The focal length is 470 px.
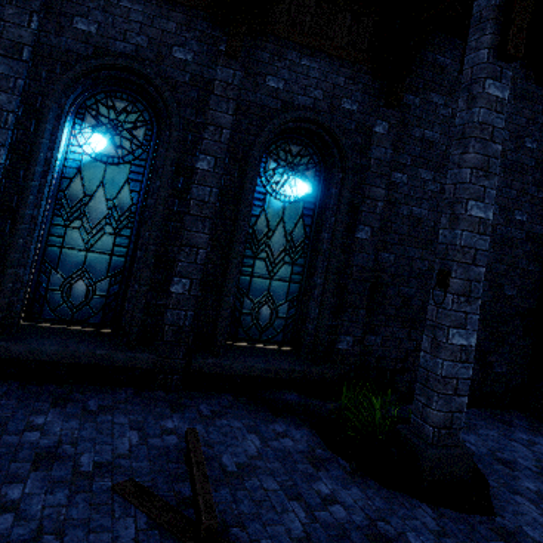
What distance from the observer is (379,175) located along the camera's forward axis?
27.3ft

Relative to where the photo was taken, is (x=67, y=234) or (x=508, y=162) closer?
(x=67, y=234)

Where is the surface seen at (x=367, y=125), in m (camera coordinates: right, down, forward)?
(1.76, -2.69, 8.19)

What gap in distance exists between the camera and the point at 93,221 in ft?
24.3

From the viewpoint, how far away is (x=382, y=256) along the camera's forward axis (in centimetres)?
863

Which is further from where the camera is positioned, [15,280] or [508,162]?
[508,162]

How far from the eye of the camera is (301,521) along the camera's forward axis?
16.2ft

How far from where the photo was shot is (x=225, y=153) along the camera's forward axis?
24.3 ft

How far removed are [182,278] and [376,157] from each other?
397 cm

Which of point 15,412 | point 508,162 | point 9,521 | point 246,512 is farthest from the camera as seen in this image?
point 508,162

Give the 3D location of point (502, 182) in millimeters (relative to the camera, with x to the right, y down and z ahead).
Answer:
(4739, -1854, 9292)

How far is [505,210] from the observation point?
939 cm

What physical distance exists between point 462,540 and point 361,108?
6.32 metres

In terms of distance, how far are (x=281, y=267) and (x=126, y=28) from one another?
15.1 feet

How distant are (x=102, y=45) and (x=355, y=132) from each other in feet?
14.3

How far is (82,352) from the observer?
6897mm

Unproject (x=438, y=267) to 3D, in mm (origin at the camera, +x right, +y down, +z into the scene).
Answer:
(2176, -101, 6095)

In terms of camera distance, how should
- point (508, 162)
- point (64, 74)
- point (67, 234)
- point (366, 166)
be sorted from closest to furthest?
point (64, 74) < point (67, 234) < point (366, 166) < point (508, 162)

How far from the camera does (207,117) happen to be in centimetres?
724

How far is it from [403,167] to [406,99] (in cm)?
129

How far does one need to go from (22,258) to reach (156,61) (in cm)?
344

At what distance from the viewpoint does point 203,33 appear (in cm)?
709

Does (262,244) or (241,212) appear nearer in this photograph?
(241,212)
